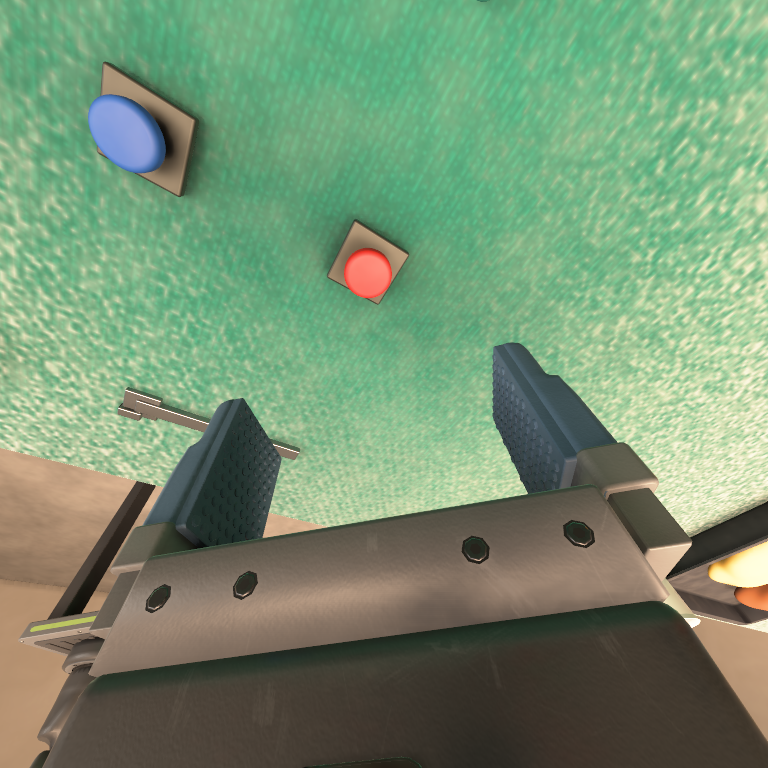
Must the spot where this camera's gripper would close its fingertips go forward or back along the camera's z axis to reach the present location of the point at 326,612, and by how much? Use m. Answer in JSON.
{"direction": "back", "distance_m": 0.077}

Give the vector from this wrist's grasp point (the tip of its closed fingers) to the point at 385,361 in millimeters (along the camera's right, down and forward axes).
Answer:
(5, -33, 201)

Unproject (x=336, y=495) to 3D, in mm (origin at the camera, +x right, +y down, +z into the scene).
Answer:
(-69, 163, 470)

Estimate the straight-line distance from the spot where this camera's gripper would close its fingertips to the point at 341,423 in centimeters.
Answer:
25.8

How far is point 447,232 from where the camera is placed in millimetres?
259

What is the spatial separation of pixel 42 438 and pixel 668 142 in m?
0.656

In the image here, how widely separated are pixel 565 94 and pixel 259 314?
0.277 m

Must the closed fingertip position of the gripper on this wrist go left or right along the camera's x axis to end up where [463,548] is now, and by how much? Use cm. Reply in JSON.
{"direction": "right", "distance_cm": 1.8}

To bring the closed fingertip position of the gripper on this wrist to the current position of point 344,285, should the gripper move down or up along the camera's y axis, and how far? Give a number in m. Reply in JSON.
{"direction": "up", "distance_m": 0.092}

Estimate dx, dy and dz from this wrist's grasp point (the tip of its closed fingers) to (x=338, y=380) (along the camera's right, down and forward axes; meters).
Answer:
(-0.045, -0.014, 0.212)

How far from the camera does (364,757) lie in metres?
0.040

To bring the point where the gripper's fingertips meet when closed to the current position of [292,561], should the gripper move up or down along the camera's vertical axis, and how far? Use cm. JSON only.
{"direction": "down", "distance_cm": 2.4}

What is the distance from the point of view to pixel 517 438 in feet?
0.347

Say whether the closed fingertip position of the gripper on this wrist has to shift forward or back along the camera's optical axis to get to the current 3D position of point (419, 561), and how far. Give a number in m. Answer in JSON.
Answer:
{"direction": "back", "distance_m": 0.074}

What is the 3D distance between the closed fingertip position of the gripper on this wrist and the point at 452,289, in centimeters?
19.5

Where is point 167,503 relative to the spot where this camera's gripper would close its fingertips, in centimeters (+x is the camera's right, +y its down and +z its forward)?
(-5.6, 2.3, -4.3)

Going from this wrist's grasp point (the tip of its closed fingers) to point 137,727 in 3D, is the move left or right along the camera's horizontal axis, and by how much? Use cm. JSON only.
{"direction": "left", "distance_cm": 3.2}

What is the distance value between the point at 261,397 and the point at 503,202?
0.960 ft

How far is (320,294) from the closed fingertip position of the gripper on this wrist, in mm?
185

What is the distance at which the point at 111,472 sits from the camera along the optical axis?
410 mm
